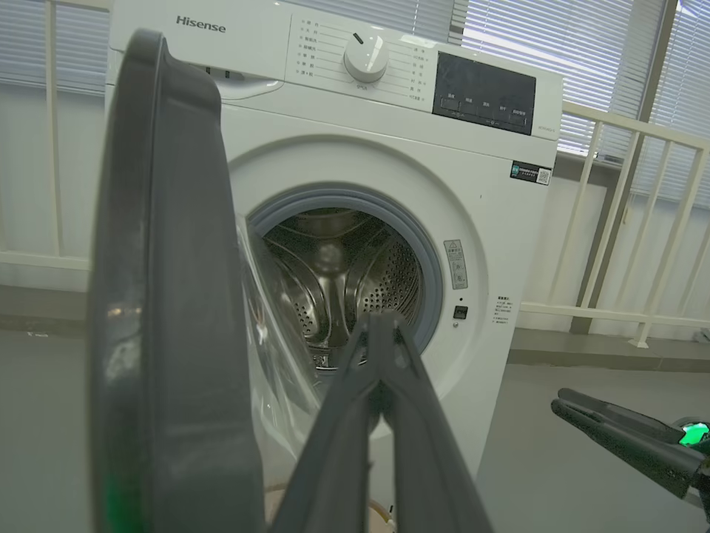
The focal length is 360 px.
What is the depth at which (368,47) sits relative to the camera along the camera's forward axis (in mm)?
438

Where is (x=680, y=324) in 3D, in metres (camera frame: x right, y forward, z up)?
(1.386, 1.430, -0.252)

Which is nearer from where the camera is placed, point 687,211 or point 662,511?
point 662,511

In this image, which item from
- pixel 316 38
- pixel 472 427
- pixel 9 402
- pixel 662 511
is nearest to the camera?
pixel 316 38

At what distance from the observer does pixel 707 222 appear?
1.292 metres

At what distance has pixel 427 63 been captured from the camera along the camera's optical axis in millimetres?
458

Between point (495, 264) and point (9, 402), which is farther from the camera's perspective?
point (9, 402)

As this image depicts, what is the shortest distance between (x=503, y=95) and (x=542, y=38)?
97.6 cm

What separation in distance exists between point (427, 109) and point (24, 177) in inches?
48.86

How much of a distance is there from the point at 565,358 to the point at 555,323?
18.8cm

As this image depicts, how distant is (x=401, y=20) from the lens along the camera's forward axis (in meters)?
1.099

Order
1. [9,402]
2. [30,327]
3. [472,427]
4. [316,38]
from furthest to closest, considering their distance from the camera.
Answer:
[30,327] > [9,402] > [472,427] > [316,38]

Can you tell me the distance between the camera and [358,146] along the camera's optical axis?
469 millimetres

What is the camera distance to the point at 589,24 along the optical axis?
3.770ft

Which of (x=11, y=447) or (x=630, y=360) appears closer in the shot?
(x=11, y=447)

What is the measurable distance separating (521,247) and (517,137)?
0.155 metres

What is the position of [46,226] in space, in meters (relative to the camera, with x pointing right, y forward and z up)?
(-0.927, 1.163, 0.120)

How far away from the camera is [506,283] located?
52.8 centimetres

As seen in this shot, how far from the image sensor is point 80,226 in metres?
1.168

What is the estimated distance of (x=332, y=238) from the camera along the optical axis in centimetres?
83.0

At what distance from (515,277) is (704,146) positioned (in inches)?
49.40

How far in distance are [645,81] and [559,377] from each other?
44.71 inches

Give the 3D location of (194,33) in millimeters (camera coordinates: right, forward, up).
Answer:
(-181, 418, 262)
